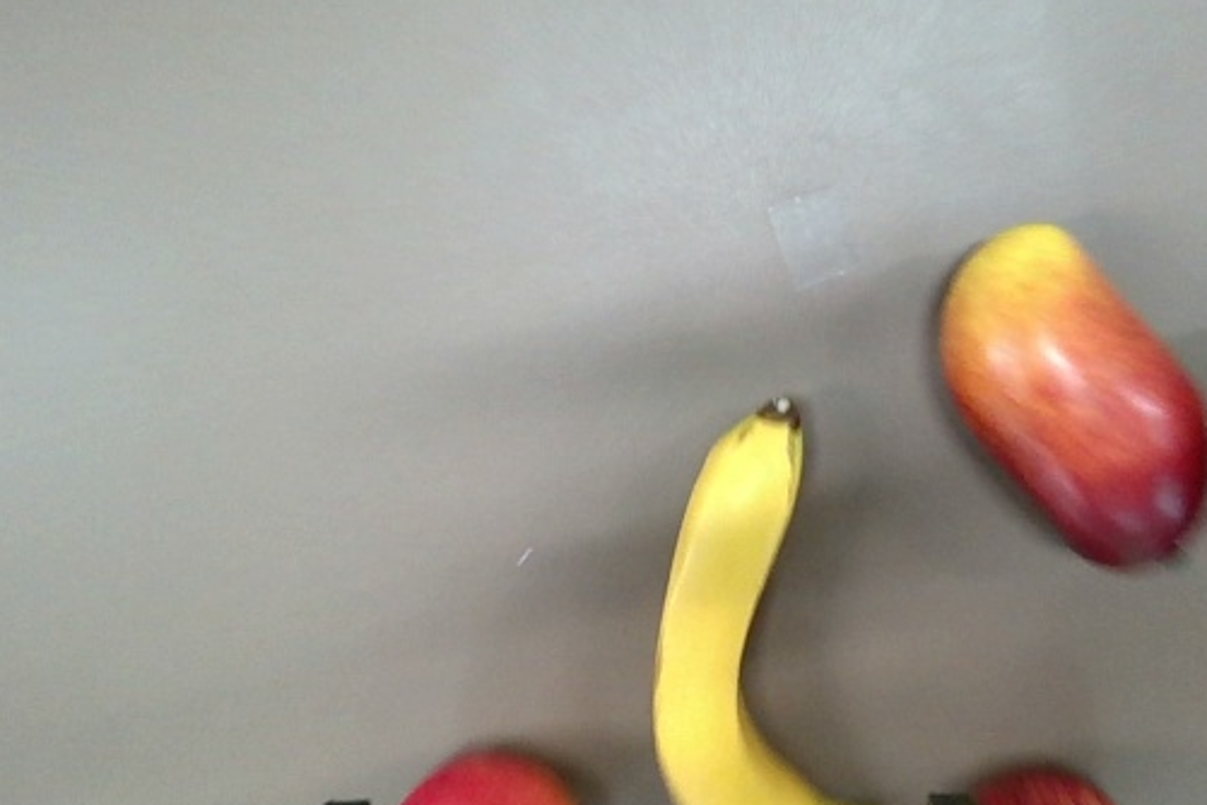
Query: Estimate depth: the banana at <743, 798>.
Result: 34.7 cm
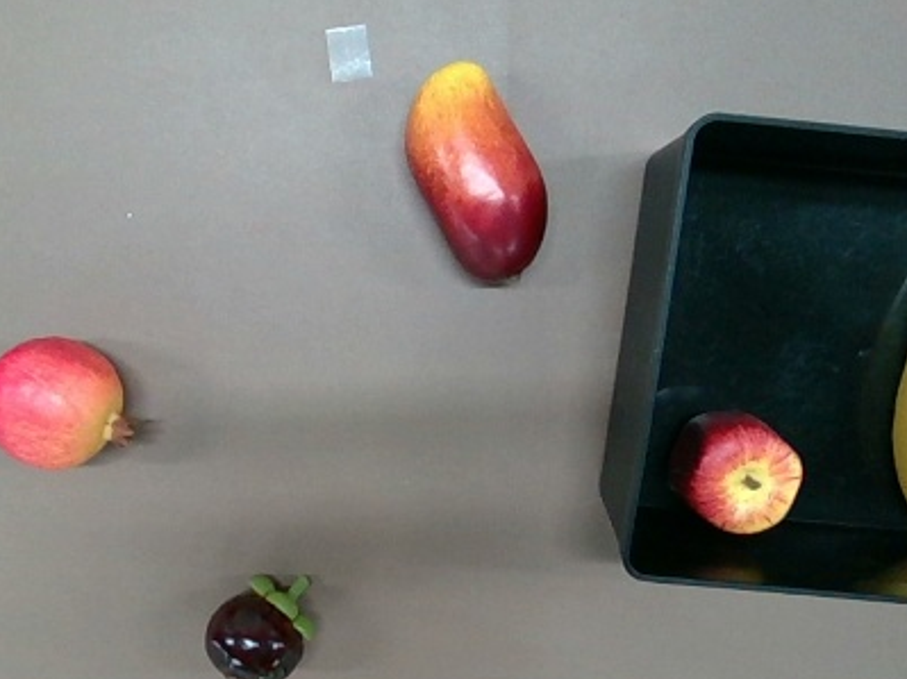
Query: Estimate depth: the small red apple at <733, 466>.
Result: 49.1 cm
